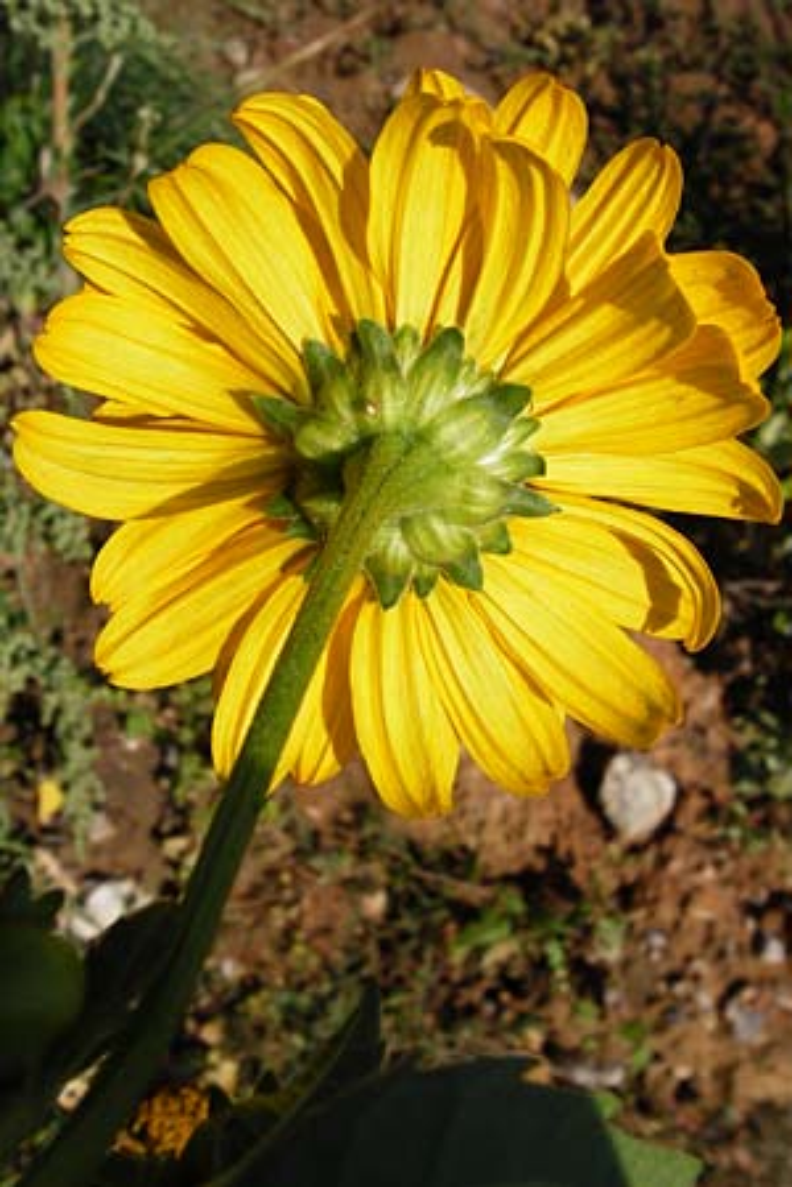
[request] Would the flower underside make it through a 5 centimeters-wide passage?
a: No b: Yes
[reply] b
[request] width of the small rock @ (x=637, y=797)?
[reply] 1.4 centimeters.
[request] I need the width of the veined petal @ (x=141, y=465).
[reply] 0.9 centimeters.
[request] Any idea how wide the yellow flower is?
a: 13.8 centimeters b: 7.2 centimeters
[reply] b
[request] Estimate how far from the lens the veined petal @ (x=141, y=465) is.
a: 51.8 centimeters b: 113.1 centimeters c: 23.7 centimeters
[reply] c
